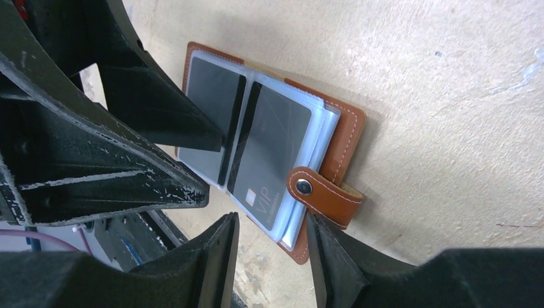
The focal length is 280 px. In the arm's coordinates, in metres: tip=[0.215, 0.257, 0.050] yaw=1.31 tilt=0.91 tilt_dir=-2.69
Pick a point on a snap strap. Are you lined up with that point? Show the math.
Snap strap: pixel (324, 196)
Where the gripper would land, going straight down: (298, 197)
Offset right in the picture ≈ 0.021 m
Offset up in the picture ≈ 0.007 m
Picture right, in the arm's axes = (cos(yaw), sin(yaw)) = (cos(1.31), sin(1.31)) = (0.258, 0.966)
Picture up, in the arm's axes = (-sin(yaw), cos(yaw)) = (-0.966, 0.258)
Move = offset right * picture right + offset up * picture up = 0.021 * (0.258, 0.966) + 0.007 * (-0.966, 0.258) = (-0.001, 0.022) m
Target = tip + move = (0.215, 0.257) + (-0.001, 0.022) = (0.214, 0.279) m
Length of the move = sqrt((-0.001)^2 + 0.022^2) = 0.022 m
Lined up (within 0.02 m)? 0.022 >= 0.02, so no
